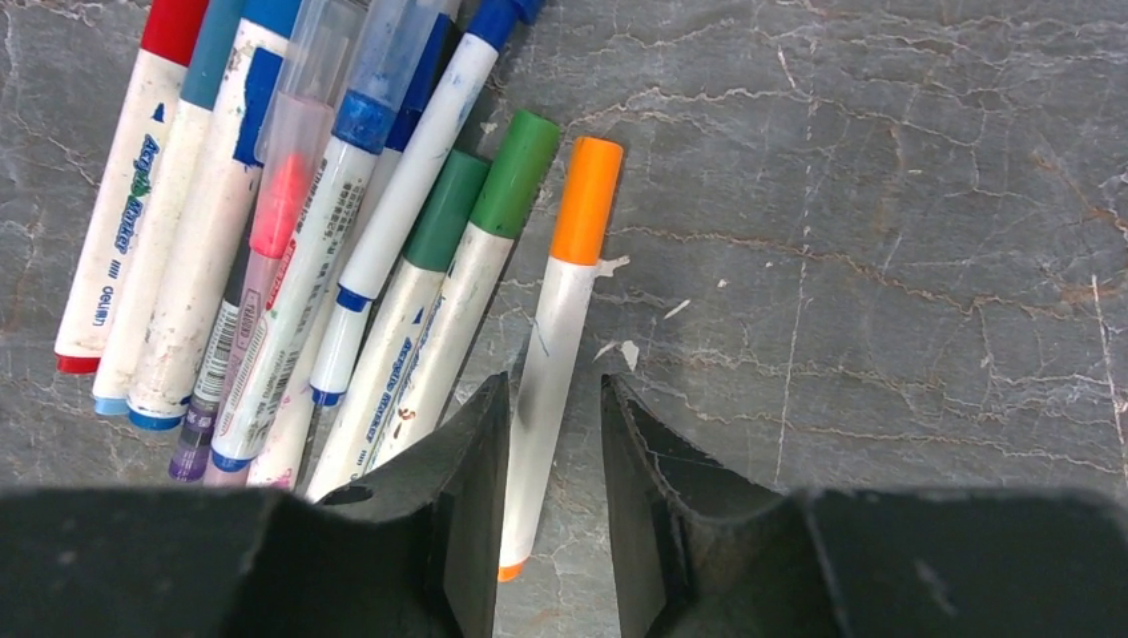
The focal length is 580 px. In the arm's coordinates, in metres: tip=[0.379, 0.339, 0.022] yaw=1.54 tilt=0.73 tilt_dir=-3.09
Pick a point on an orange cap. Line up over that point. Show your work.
Orange cap: at (597, 153)
Spot straight below the gripper: (555, 383)
Gap right in the image ≈ 0.010 m
Gap up in the image ≈ 0.057 m
Image right, in the arm's axes = (cos(yaw), sin(yaw)) = (cos(1.54), sin(1.54)) = (0.031, 1.000)
Image up, in the arm's axes = (-sin(yaw), cos(yaw)) = (-1.000, 0.031)
Move = gap right * image right + gap up * image up = 0.010 * (0.031, 1.000) + 0.057 * (-1.000, 0.031) = (-0.057, 0.012) m
Goal = tip + move = (0.379, 0.339) + (-0.057, 0.012) = (0.322, 0.351) m
Distance to move = sqrt((-0.057)^2 + 0.012^2) = 0.058 m
Lined up already (within 0.02 m)? 0.058 >= 0.02, so no
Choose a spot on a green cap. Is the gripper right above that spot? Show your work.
Green cap: at (527, 153)
Spot straight below the gripper: (555, 383)
Gap right in the image ≈ -0.007 m
Gap up in the image ≈ 0.058 m
Image right, in the arm's axes = (cos(yaw), sin(yaw)) = (cos(1.54), sin(1.54)) = (0.031, 1.000)
Image up, in the arm's axes = (-sin(yaw), cos(yaw)) = (-1.000, 0.031)
Move = gap right * image right + gap up * image up = -0.007 * (0.031, 1.000) + 0.058 * (-1.000, 0.031) = (-0.058, -0.005) m
Goal = tip + move = (0.379, 0.339) + (-0.058, -0.005) = (0.321, 0.334) m
Distance to move = sqrt((-0.058)^2 + (-0.005)^2) = 0.058 m
Lined up (within 0.02 m)? 0.058 >= 0.02, so no
